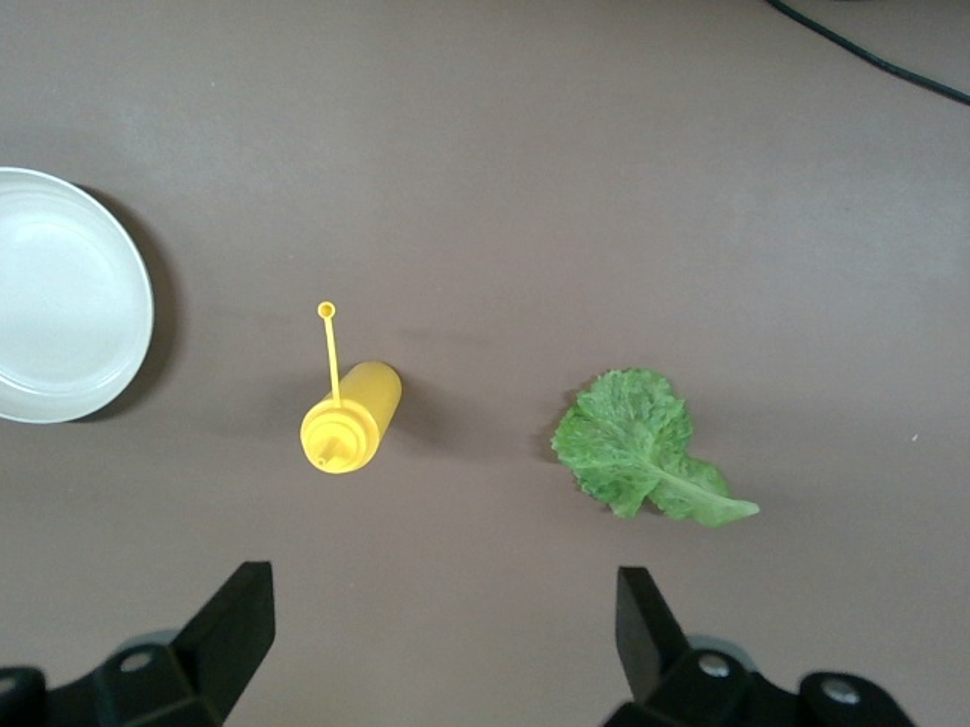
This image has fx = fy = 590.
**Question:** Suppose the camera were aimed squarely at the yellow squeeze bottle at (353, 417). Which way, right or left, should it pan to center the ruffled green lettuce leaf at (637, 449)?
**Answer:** right

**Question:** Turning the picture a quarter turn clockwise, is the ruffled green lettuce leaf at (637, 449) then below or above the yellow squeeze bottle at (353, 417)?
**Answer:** below

